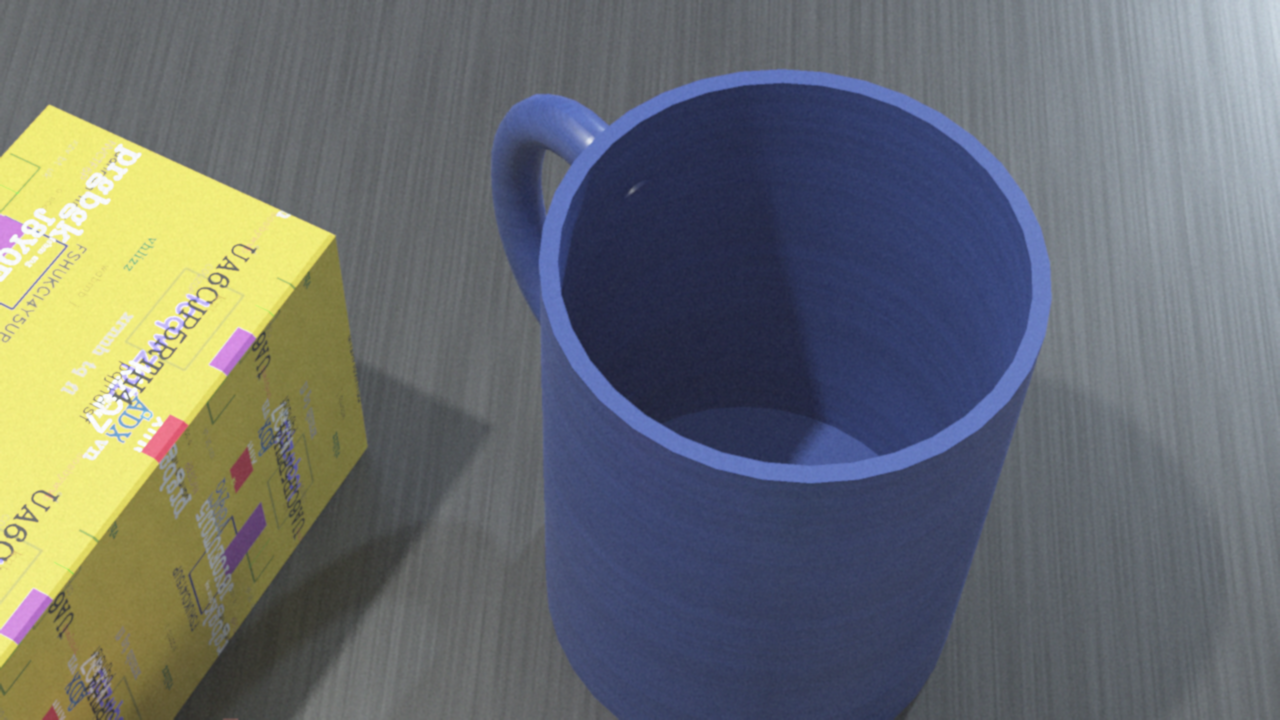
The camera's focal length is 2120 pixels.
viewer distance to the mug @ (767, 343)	42.7 cm
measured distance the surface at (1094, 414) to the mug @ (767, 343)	7.7 cm
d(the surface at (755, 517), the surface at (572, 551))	5.9 cm
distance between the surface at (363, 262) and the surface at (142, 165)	8.7 cm
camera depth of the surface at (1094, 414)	45.3 cm
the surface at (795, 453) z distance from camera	44.1 cm
